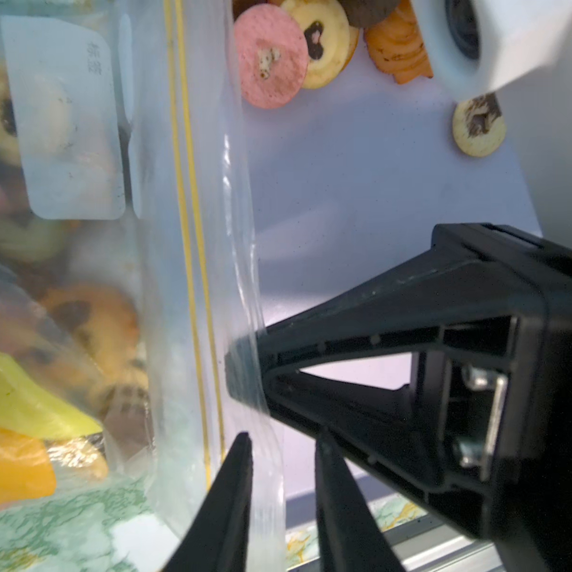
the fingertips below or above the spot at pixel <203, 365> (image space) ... below
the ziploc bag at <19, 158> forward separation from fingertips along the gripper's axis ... 5.4 centimeters
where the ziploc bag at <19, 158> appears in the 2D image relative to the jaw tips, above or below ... above
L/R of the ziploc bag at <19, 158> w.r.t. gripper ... left
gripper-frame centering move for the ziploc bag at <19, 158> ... left 9.1 centimeters / up 7.0 centimeters
